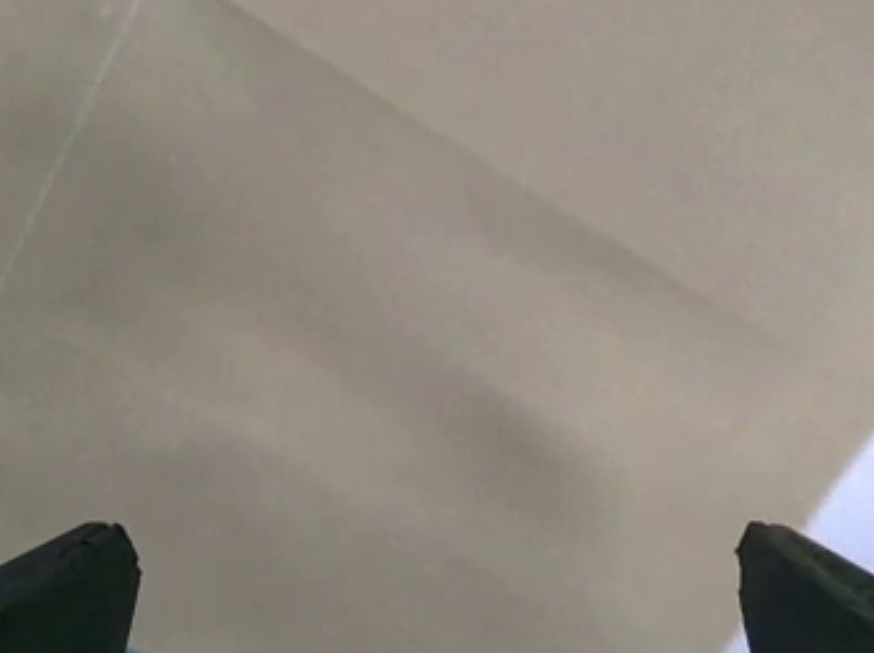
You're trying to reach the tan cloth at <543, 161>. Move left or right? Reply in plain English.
Aligning the TCP with the tan cloth at <543, 161> requires a shift to the right.
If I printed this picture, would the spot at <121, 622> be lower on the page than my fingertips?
Yes.
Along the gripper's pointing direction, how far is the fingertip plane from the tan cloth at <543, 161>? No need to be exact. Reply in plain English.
Along the tool axis, the tan cloth at <543, 161> sits beyond the tool tip by 7 cm.
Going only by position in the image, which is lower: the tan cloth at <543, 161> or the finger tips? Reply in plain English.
In the image, the finger tips appear lower than the tan cloth at <543, 161>.
